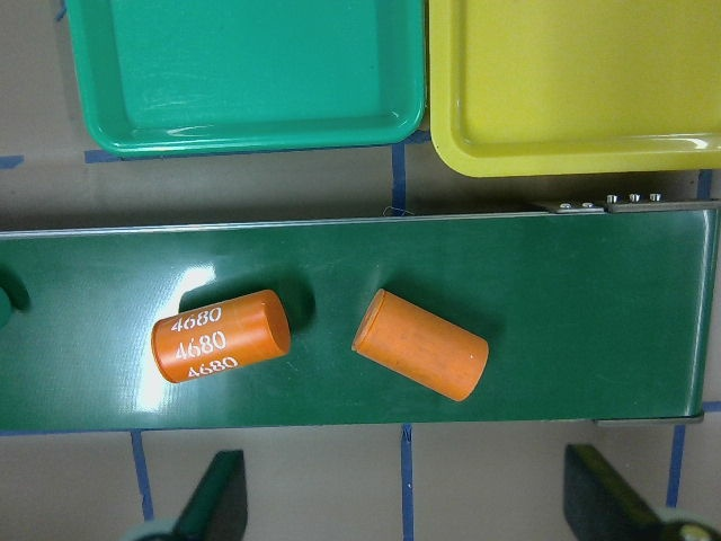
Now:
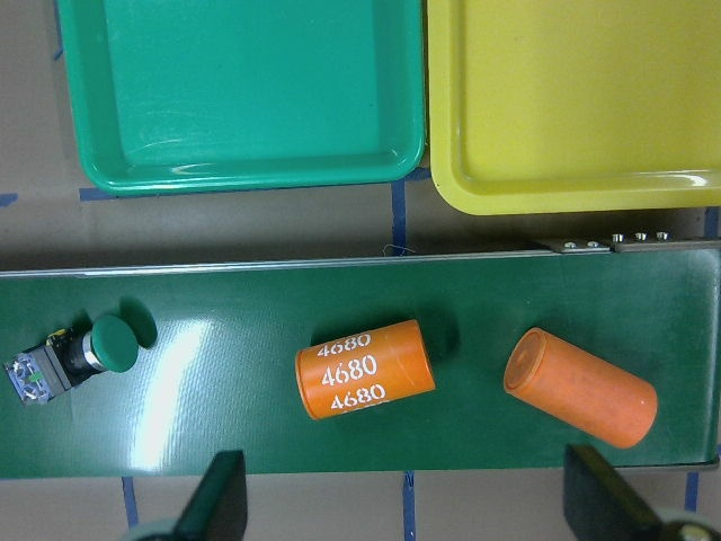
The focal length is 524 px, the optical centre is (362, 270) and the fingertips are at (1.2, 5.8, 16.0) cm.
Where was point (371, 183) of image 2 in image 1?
[372, 145]
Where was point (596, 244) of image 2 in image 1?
[591, 204]
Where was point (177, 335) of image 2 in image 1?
[171, 291]
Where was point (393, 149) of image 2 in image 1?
[394, 111]
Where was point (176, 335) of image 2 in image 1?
[170, 291]
